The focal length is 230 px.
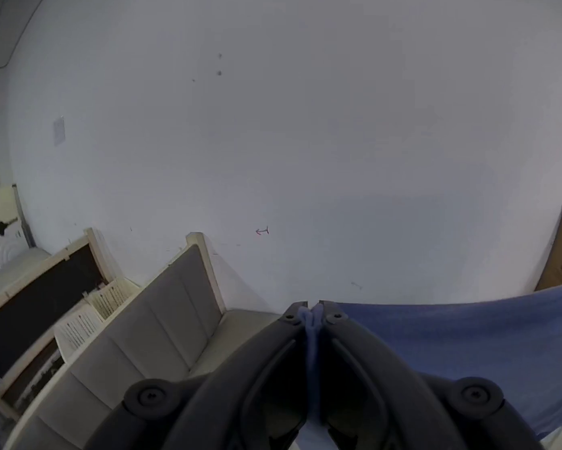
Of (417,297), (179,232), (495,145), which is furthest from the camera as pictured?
(179,232)

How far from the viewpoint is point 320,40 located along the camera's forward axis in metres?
0.502

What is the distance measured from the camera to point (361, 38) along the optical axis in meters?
0.468

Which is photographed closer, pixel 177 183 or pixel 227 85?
pixel 227 85

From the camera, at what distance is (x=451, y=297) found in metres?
0.724

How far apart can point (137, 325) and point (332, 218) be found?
0.675 metres

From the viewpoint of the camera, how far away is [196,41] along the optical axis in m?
0.579

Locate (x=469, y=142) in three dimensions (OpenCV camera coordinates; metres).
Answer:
(0.561, -0.245, 0.497)

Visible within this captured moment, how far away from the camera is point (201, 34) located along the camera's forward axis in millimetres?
566

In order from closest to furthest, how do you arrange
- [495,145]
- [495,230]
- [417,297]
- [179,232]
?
[495,145] → [495,230] → [417,297] → [179,232]

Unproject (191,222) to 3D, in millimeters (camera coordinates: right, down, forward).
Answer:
(-358, -5, 884)

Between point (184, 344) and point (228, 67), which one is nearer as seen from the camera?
point (228, 67)

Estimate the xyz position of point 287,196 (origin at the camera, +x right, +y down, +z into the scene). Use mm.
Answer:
(19, -92, 732)

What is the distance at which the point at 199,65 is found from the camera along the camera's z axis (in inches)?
24.22

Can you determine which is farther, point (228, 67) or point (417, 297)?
point (417, 297)

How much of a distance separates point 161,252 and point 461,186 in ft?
4.098

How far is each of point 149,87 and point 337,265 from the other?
98.2cm

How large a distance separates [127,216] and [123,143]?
357 millimetres

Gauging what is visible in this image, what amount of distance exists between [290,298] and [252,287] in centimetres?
16.4

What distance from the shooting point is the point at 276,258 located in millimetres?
845

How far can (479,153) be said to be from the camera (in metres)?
0.498

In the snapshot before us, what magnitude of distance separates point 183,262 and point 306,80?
2.337 feet

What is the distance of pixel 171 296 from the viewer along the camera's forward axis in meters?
0.679
